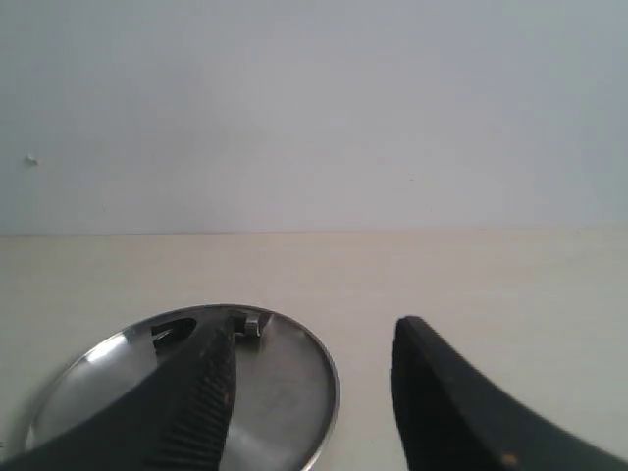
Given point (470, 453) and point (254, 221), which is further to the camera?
point (254, 221)

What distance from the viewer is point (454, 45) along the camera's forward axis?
599 millimetres

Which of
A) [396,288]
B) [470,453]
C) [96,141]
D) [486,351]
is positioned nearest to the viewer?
[470,453]

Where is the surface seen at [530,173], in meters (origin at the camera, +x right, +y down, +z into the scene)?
(0.302, -0.058, 0.676)

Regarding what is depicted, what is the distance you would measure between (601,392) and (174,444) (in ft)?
1.513

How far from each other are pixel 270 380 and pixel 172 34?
43.5cm

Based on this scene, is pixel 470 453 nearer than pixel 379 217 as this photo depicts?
Yes

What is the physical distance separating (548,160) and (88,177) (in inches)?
25.52

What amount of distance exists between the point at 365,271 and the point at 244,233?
211 mm

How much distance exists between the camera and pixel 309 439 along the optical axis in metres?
0.387

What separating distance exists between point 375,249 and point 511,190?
21.2 cm

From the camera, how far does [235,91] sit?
64.0 cm

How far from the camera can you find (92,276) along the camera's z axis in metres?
0.637

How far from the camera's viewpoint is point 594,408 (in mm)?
409

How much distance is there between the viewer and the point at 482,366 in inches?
18.05

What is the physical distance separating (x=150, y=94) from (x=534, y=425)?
655 mm

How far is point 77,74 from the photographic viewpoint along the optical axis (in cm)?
63.8

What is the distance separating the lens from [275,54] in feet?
2.020

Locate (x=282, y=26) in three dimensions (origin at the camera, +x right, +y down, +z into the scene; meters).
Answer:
(-0.038, -0.233, 0.599)

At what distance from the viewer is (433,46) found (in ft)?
1.971

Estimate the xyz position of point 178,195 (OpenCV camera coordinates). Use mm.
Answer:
(-199, -29, 716)

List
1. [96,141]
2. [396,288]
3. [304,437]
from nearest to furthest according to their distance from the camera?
[304,437]
[396,288]
[96,141]

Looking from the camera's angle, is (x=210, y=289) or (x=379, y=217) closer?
(x=210, y=289)
